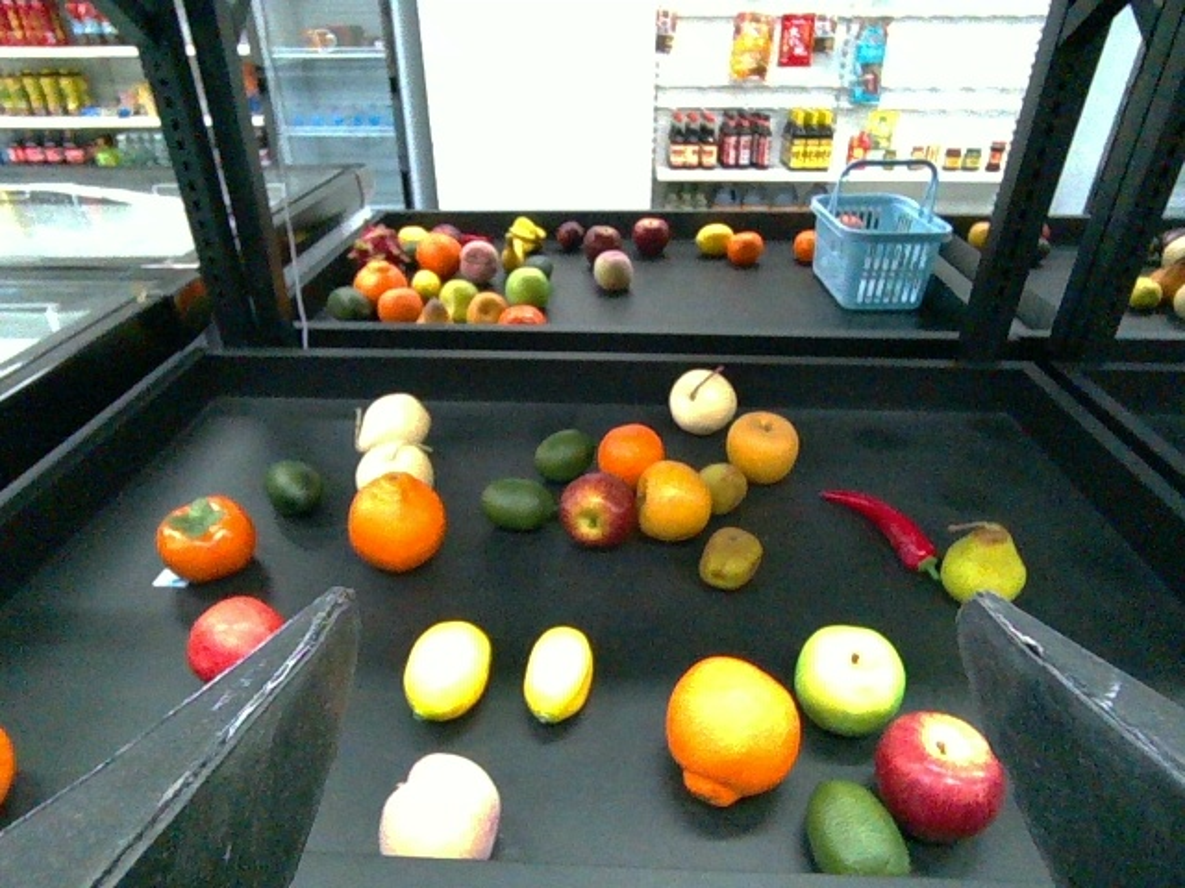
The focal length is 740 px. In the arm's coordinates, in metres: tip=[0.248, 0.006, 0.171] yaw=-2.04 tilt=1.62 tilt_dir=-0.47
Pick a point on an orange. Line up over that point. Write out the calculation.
Orange: at (734, 729)
Going straight down, the gripper lands: below the picture
Gap right in the picture ≈ 0.078 m
Gap up in the picture ≈ 0.284 m
Picture right, in the arm's axes = (cos(yaw), sin(yaw)) = (cos(-2.04), sin(-2.04)) = (-0.452, -0.892)
Picture up, in the arm's axes = (-sin(yaw), cos(yaw)) = (0.892, -0.452)
Move = gap right * picture right + gap up * picture up = 0.078 * (-0.452, -0.892) + 0.284 * (0.892, -0.452) = (0.218, -0.198) m
Goal = tip + move = (0.248, 0.006) + (0.218, -0.198) = (0.466, -0.192) m
Distance to move = sqrt(0.218^2 + (-0.198)^2) = 0.294 m
Lined up before moving (within 0.02 m)? 0.294 >= 0.02, so no
